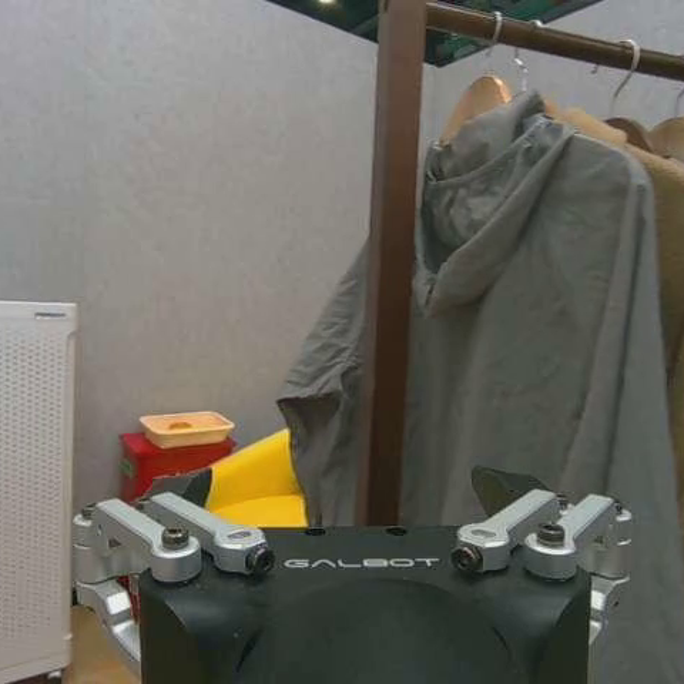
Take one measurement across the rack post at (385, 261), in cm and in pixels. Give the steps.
Physical size ≈ 4.3 cm
Opposite edges: (369, 261), (412, 263)
Size in the image = √((412 - 369)² + (263 - 261)²) = 43 px
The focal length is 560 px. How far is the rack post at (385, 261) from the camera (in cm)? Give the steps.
Distance = focal length × physical size / size in the image = 560 × 4.3 / 43 = 56.0 cm
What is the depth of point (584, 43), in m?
0.593
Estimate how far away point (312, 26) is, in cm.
215.0
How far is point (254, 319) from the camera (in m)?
2.196
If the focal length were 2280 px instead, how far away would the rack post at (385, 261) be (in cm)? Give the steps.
Distance = focal length × physical size / size in the image = 2280 × 4.3 / 43 = 228.0 cm
